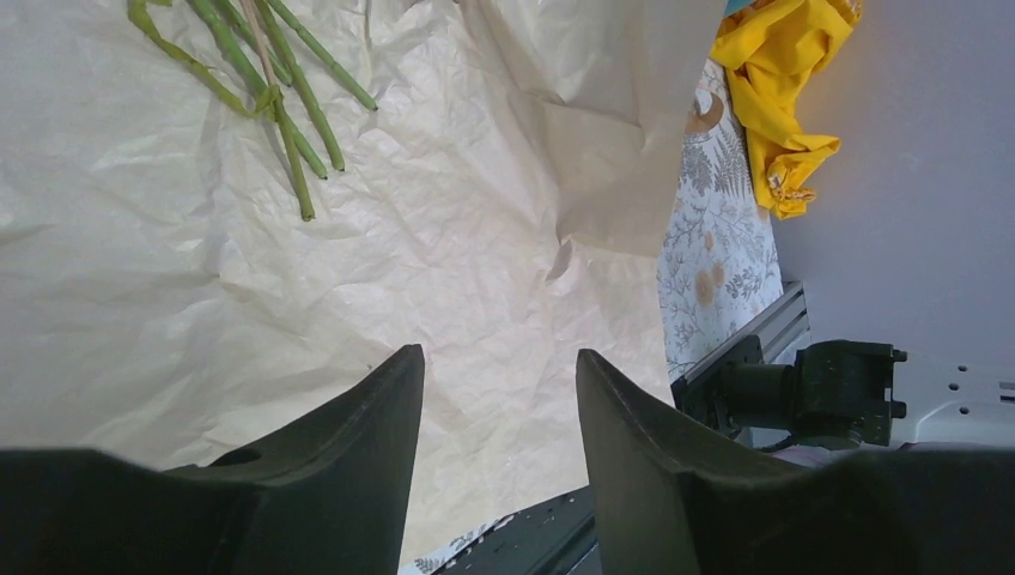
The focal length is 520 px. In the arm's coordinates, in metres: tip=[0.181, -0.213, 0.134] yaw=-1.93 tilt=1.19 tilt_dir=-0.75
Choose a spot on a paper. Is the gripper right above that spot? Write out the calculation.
Paper: pixel (202, 312)
Going straight down, the gripper lands at: (323, 364)
Error right in the image: about -0.052 m
Error up in the image: about 0.019 m
Image right, in the arm's axes = (cos(yaw), sin(yaw)) = (cos(-1.93), sin(-1.93)) = (-0.352, -0.936)
Image up, in the arm's axes = (-sin(yaw), cos(yaw)) = (0.936, -0.352)
Move = error right * image right + error up * image up = -0.052 * (-0.352, -0.936) + 0.019 * (0.936, -0.352) = (0.036, 0.042) m
Target = tip + move = (0.181, -0.213) + (0.036, 0.042) = (0.217, -0.171) m
Distance to move = sqrt(0.036^2 + 0.042^2) = 0.055 m
Lined up (within 0.02 m)? 0.055 >= 0.02, so no
